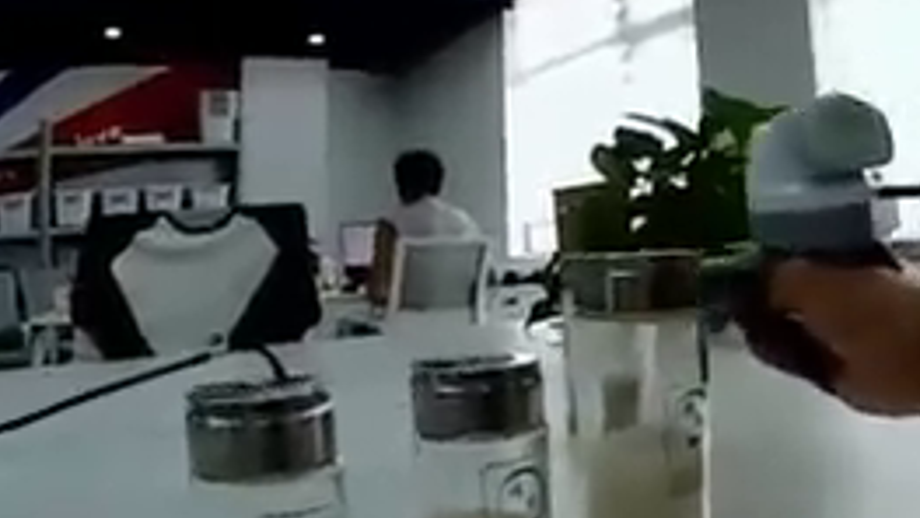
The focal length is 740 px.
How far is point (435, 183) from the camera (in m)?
2.902
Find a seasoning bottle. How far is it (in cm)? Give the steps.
Position in the image: (477, 404)
Opposite edges: (422, 497), (548, 487)
Size in pixels = sqrt((548 - 422)^2 + (497 - 487)^2) = 126 px
True size ≈ 4.1 cm
Distance = focal length * true size / size in pixels = 740 * 4.1 / 126 = 24.1 cm
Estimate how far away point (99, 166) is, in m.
4.214
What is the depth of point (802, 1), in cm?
259.1
